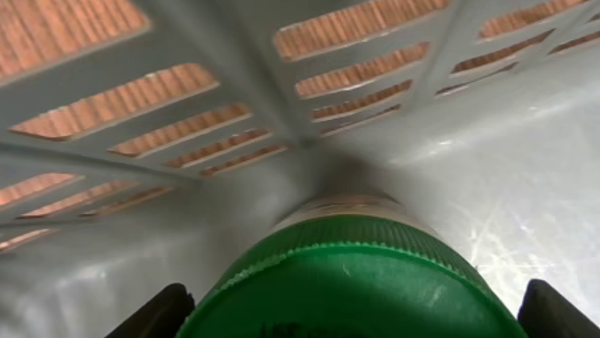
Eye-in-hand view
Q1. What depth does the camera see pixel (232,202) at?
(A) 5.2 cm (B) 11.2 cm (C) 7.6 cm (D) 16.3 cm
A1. (D)

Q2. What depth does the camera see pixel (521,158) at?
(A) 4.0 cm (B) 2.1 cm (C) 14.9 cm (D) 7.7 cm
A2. (C)

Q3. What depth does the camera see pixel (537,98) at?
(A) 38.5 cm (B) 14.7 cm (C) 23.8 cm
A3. (B)

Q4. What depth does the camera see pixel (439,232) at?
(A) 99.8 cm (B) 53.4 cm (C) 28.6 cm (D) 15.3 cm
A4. (D)

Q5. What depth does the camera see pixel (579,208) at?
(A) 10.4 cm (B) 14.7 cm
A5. (B)

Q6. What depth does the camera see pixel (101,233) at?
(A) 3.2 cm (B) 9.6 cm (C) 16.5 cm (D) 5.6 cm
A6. (C)

